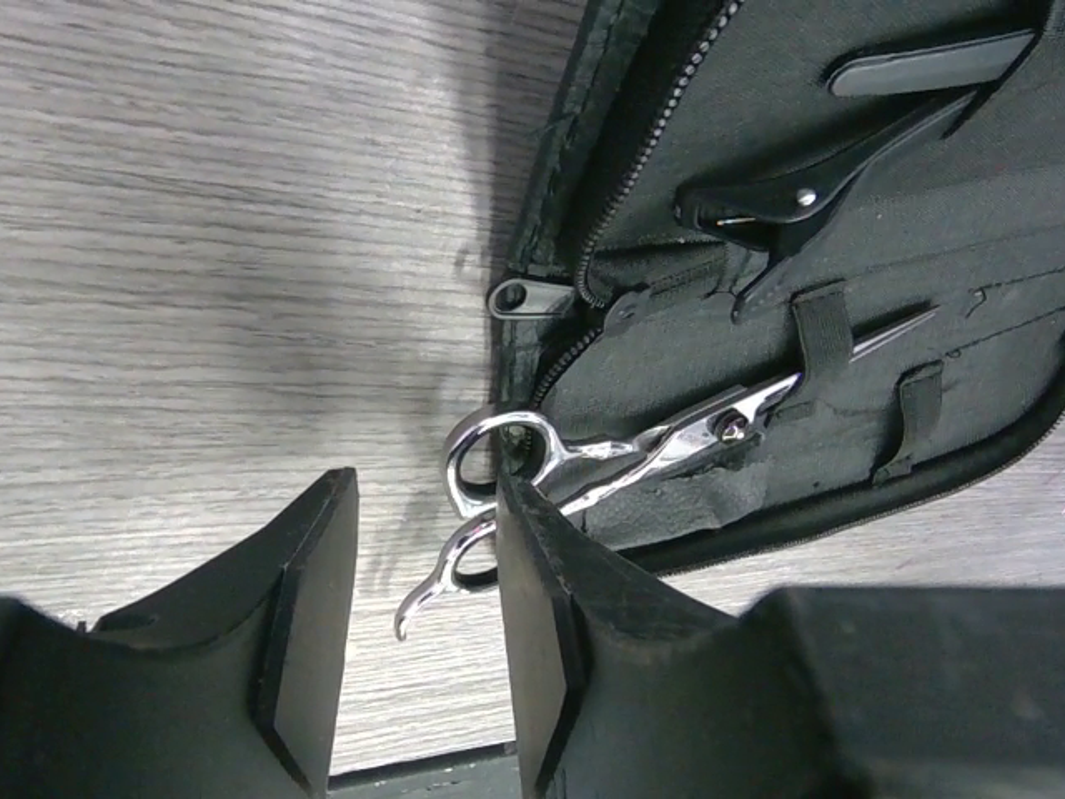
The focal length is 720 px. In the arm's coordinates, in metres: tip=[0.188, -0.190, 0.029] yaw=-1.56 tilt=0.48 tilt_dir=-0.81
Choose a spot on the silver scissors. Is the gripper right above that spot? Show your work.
Silver scissors: at (683, 441)
Where the gripper would land: (391, 440)
Offset right in the picture ~ 0.072 m
Offset up in the picture ~ -0.009 m
Picture right, in the arm's axes = (cos(yaw), sin(yaw)) = (cos(-1.56), sin(-1.56)) = (0.011, -1.000)
Picture up, in the arm's axes = (-sin(yaw), cos(yaw)) = (1.000, 0.011)
Move = offset right * picture right + offset up * picture up = 0.072 * (0.011, -1.000) + (-0.009) * (1.000, 0.011) = (-0.008, -0.072) m
Goal = tip + move = (0.188, -0.190) + (-0.008, -0.072) = (0.180, -0.262) m
Distance to move = sqrt((-0.008)**2 + (-0.072)**2) = 0.072 m
Lined up (within 0.02 m)? 0.072 >= 0.02, so no
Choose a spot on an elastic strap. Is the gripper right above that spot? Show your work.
Elastic strap: at (919, 387)
Where the gripper would land: (391, 440)
Offset right in the picture ~ 0.160 m
Offset up in the picture ~ -0.013 m, after correcting for the viewing angle (in raw pixels, the point is above the landing spot)
Picture right, in the arm's axes = (cos(yaw), sin(yaw)) = (cos(-1.56), sin(-1.56)) = (0.011, -1.000)
Picture up, in the arm's axes = (-sin(yaw), cos(yaw)) = (1.000, 0.011)
Move = offset right * picture right + offset up * picture up = 0.160 * (0.011, -1.000) + (-0.013) * (1.000, 0.011) = (-0.011, -0.160) m
Goal = tip + move = (0.188, -0.190) + (-0.011, -0.160) = (0.177, -0.350) m
Distance to move = sqrt((-0.011)**2 + (-0.160)**2) = 0.160 m
Lined up (within 0.02 m)? 0.160 >= 0.02, so no
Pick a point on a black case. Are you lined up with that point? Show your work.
Black case: at (927, 117)
Where the gripper would land: (391, 440)
Offset right in the picture ~ 0.107 m
Offset up in the picture ~ 0.068 m
Picture right, in the arm's axes = (cos(yaw), sin(yaw)) = (cos(-1.56), sin(-1.56)) = (0.011, -1.000)
Picture up, in the arm's axes = (-sin(yaw), cos(yaw)) = (1.000, 0.011)
Move = offset right * picture right + offset up * picture up = 0.107 * (0.011, -1.000) + 0.068 * (1.000, 0.011) = (0.069, -0.106) m
Goal = tip + move = (0.188, -0.190) + (0.069, -0.106) = (0.257, -0.296) m
Distance to move = sqrt(0.069**2 + (-0.106)**2) = 0.126 m
Lined up (within 0.02 m)? 0.126 >= 0.02, so no
